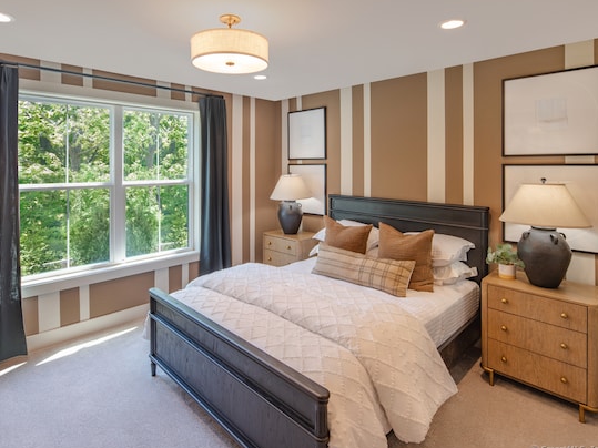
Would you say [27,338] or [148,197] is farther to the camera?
[148,197]

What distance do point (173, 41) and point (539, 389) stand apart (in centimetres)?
339

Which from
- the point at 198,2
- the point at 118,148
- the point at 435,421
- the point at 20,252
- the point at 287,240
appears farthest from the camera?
the point at 287,240

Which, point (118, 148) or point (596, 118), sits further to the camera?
point (118, 148)

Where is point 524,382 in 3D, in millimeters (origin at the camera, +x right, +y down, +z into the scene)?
(1521, 1070, 2729)

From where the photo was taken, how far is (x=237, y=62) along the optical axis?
2.15 metres

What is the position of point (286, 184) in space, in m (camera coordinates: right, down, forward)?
(-0.14, -0.44, 4.40)

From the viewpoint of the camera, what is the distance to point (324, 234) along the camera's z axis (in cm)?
384

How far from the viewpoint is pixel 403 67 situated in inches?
130

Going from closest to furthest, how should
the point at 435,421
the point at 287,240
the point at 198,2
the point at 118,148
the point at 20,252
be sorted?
the point at 198,2 < the point at 435,421 < the point at 20,252 < the point at 118,148 < the point at 287,240

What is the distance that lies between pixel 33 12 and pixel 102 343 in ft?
8.47

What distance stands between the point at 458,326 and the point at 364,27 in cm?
214

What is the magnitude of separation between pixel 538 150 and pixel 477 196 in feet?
1.82

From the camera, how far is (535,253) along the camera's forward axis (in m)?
2.66

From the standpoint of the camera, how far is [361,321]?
223 cm

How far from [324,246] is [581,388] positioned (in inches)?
75.6

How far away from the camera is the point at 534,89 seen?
2.96 metres

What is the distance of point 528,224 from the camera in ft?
8.57

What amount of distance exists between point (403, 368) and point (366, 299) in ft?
1.93

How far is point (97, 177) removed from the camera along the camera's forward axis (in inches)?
142

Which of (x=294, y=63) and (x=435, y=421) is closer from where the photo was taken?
(x=435, y=421)

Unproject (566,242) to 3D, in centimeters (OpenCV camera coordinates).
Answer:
(176, 12, 267)

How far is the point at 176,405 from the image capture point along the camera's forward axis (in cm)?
254
